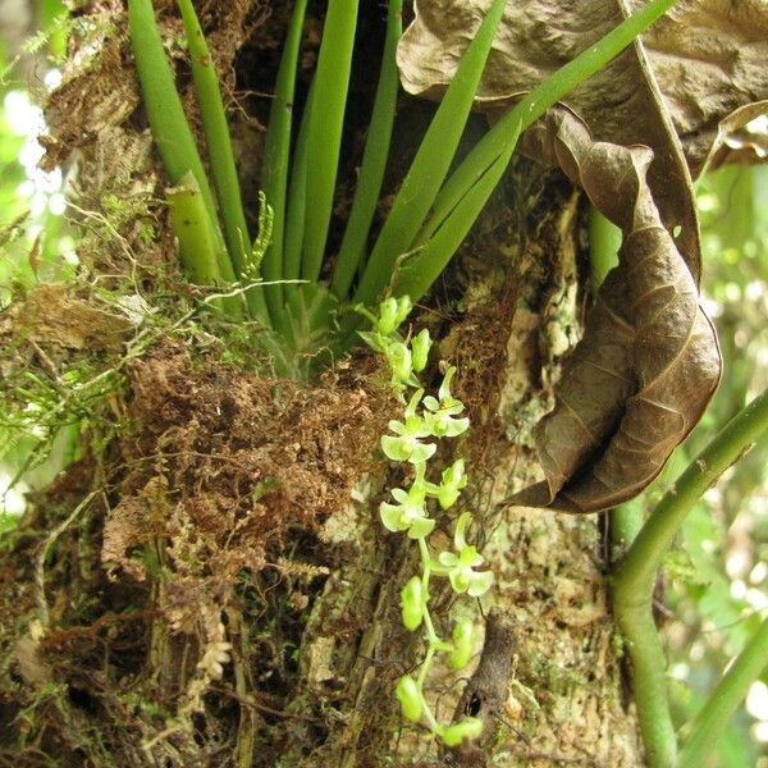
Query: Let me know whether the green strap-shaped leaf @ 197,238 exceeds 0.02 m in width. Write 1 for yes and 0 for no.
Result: 0
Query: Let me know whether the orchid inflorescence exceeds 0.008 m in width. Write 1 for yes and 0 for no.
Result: 1
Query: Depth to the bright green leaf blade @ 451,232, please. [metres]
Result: 0.306 m
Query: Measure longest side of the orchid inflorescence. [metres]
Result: 0.100 m
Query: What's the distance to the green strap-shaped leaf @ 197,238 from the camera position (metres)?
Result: 0.319 m
